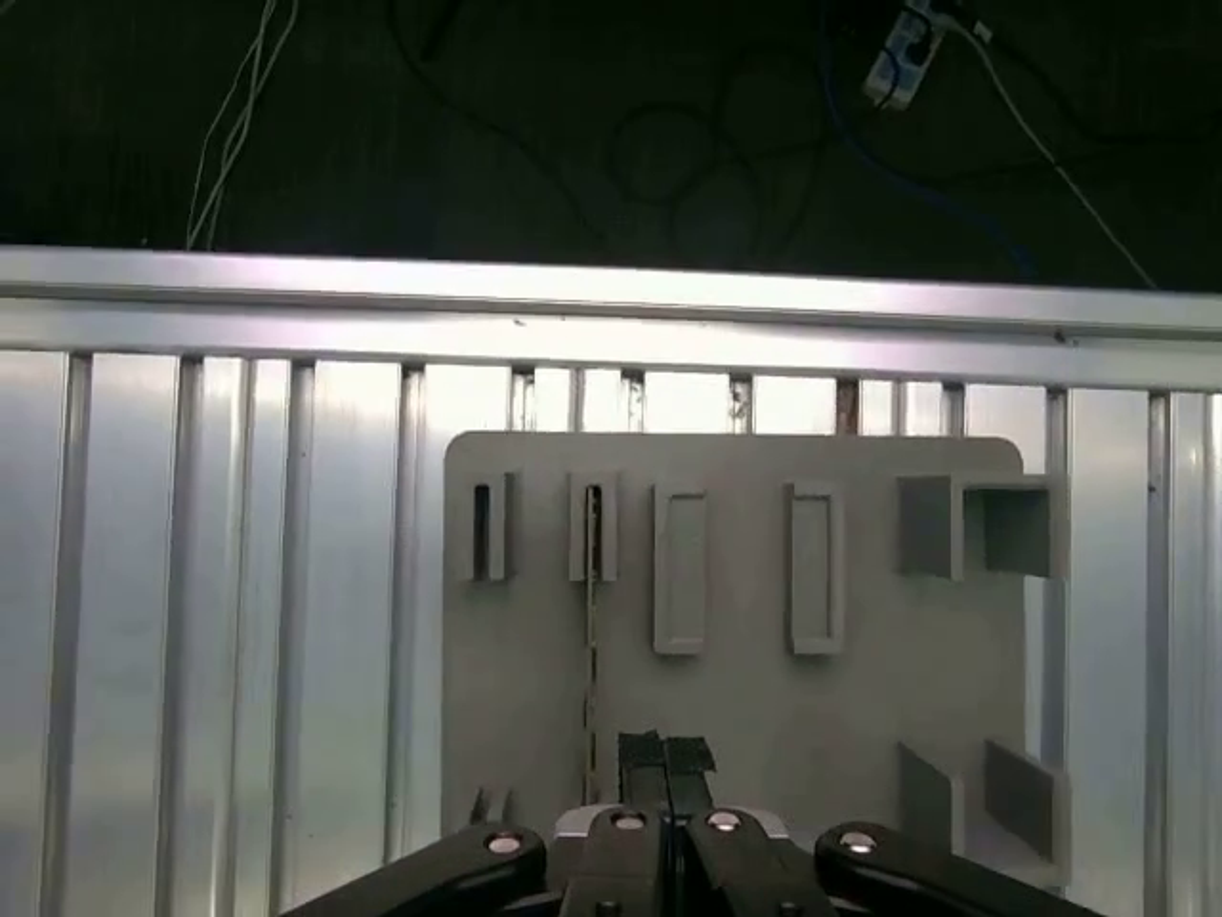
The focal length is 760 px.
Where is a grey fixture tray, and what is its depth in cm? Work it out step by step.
Pixel: (770, 625)
Opposite edges: (443, 654), (1021, 661)
Apparent span = √((1021 − 443)² + (661 − 654)²) = 578 px
Real span ≈ 20.7 cm
Depth = focal length × real span / apparent span = 760 × 20.7 / 578 = 27.2 cm
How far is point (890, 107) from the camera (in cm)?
113.3
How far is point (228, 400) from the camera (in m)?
0.272
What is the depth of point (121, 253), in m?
0.271
